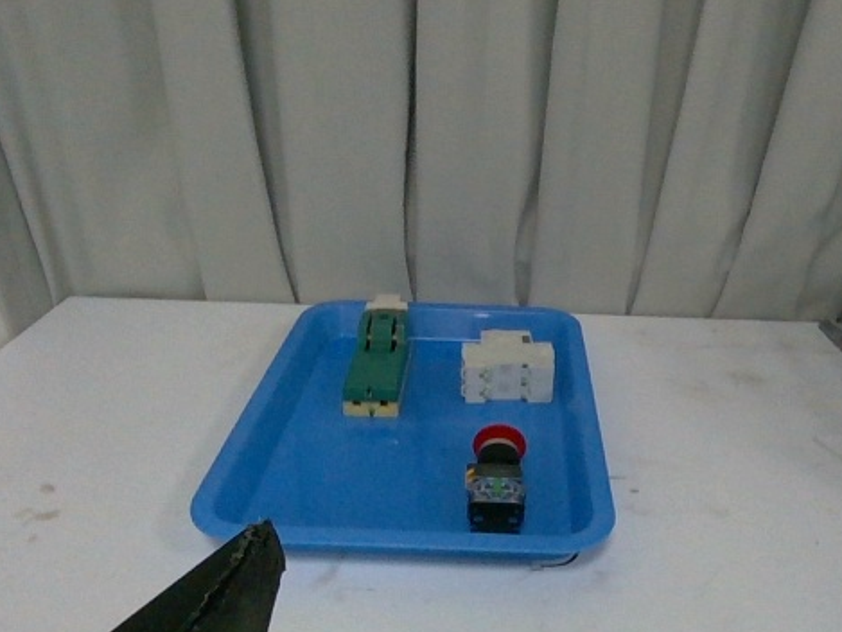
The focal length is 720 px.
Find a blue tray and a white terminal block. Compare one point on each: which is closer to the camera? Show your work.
Blue tray: pixel (345, 485), depth ≈ 50.7 cm
White terminal block: pixel (505, 365), depth ≈ 58.3 cm
Comparison: 50.7 < 58.3
Answer: blue tray
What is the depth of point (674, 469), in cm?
53.6
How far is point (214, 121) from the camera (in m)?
0.625
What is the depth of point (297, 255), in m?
0.697
